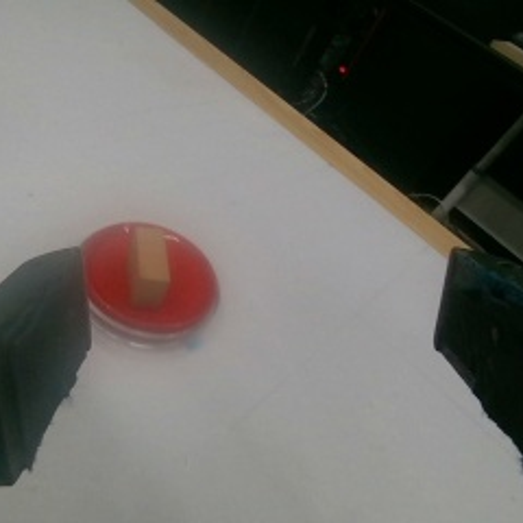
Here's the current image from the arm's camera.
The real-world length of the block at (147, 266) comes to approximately 41 mm.
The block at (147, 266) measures 18 mm across.
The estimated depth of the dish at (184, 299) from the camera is 251 mm.
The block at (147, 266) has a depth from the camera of 225 mm.
